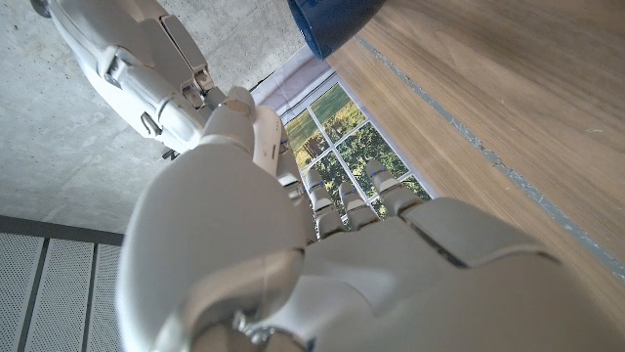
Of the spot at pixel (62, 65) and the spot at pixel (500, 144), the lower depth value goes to the spot at pixel (500, 144).
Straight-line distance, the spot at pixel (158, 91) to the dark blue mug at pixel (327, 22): 199mm.
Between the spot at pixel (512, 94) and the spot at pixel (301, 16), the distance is 239mm.
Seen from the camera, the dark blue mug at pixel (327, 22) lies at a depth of 245mm.
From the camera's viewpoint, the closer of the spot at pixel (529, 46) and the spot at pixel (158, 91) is the spot at pixel (158, 91).
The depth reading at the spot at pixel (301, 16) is 275mm.
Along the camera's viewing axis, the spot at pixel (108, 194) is 1128mm out.
